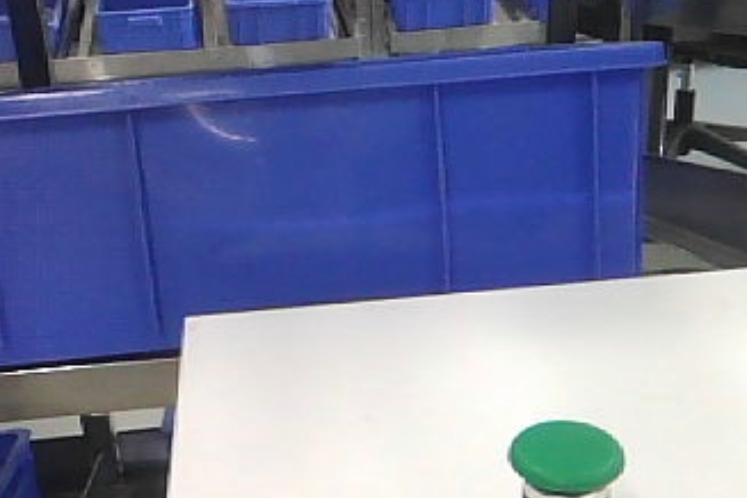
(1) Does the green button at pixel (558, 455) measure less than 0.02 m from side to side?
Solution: nope
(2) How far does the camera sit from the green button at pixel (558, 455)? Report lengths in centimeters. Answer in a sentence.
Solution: Measured from the camera, the green button at pixel (558, 455) is 36.6 cm away.
